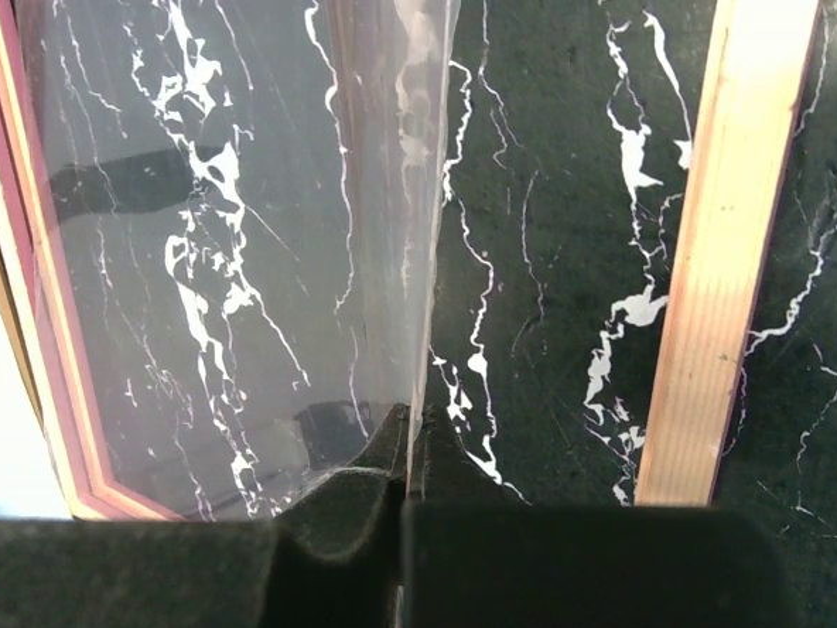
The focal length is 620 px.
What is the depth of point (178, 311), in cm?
27.6
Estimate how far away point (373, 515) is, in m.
0.079
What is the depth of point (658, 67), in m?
0.145
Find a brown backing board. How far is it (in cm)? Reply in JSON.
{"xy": [762, 31], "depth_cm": 13.0}
